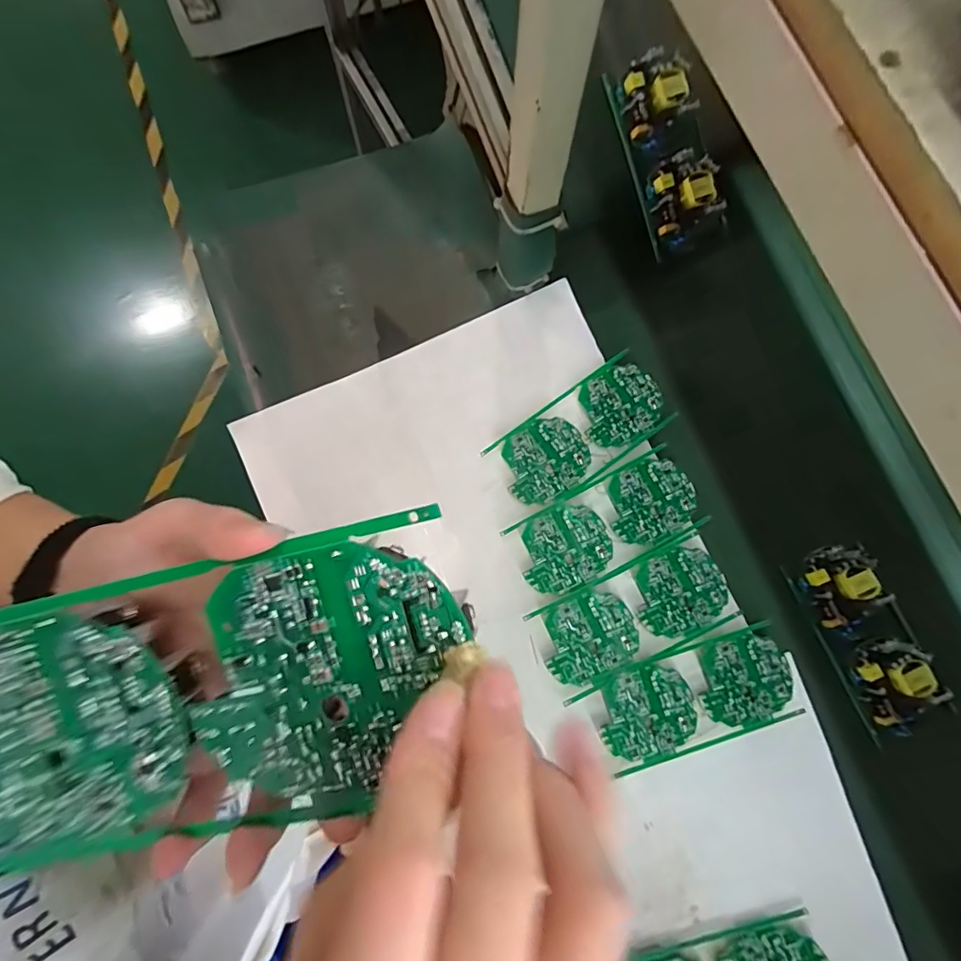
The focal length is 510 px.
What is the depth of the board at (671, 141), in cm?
55.3
